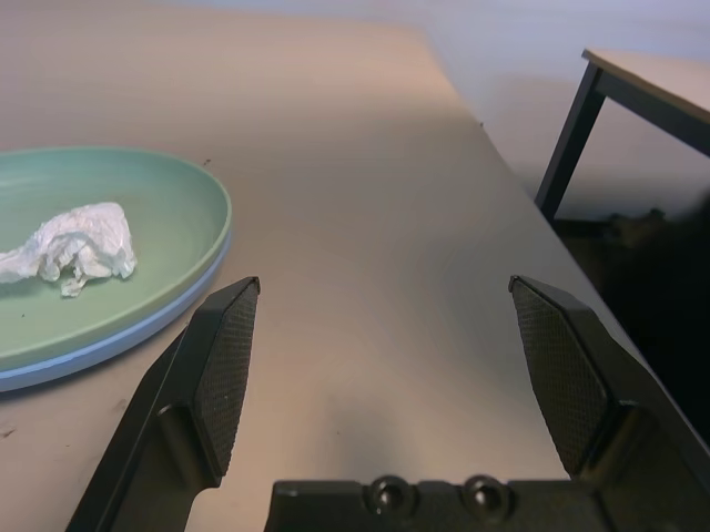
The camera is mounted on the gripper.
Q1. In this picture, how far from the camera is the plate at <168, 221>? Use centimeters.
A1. About 28.7cm.

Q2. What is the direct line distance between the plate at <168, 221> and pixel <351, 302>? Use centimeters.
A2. About 13.2cm.

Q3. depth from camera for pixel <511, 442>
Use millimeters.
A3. About 213mm.

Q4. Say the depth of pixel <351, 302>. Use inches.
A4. About 10.8in.

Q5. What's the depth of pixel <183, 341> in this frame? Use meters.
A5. About 0.093m.

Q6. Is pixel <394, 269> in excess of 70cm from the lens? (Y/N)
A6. N.

